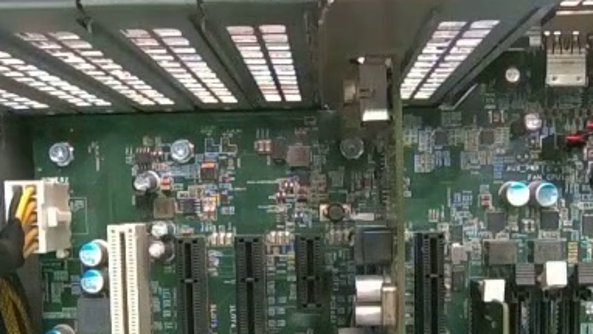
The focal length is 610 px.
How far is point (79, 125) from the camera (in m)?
0.209
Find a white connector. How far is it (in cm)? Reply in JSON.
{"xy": [53, 212], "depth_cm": 19.2}
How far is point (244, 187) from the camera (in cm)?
21.0
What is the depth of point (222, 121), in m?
0.209
